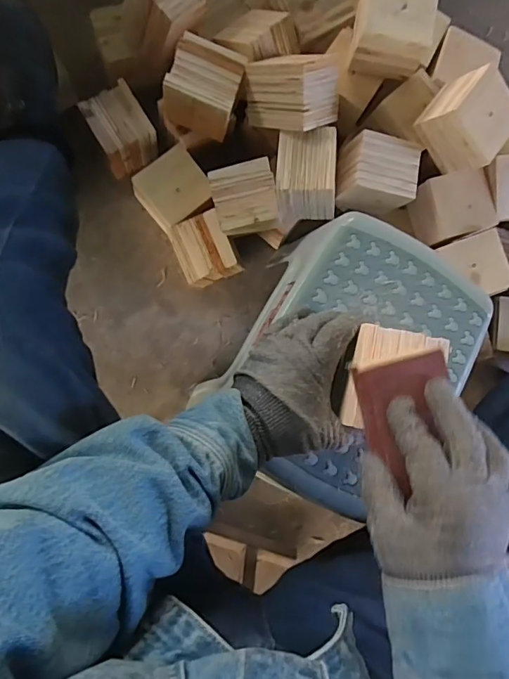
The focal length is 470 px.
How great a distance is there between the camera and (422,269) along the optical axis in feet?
1.729

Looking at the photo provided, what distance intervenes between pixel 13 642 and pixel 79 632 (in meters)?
0.058

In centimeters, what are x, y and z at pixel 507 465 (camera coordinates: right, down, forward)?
(19.2, 9.6, 35.4)

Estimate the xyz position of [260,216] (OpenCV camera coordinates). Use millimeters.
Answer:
(8, -170, 644)

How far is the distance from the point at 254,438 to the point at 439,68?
0.662m

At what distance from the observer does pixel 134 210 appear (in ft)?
2.583

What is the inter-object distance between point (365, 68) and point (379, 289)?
38.3 cm

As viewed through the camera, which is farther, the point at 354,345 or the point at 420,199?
the point at 420,199

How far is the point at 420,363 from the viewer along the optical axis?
383 millimetres

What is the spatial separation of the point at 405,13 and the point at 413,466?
600mm

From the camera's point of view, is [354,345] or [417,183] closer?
[354,345]

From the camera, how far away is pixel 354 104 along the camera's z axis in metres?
0.688

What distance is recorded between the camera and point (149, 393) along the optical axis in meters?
0.772

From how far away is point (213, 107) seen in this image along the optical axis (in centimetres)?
62.7

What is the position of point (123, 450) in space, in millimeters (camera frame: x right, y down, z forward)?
(-93, 79, 332)

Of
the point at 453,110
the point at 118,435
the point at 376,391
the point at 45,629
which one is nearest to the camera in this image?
the point at 45,629

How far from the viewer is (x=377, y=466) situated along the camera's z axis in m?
0.367

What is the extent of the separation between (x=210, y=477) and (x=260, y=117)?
0.516m

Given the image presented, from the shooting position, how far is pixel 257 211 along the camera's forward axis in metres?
0.642

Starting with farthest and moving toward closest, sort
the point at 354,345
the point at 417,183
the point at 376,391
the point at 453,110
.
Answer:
the point at 417,183, the point at 453,110, the point at 354,345, the point at 376,391

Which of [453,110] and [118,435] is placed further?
[453,110]

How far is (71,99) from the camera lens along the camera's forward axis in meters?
0.730

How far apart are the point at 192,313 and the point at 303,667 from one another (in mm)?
603
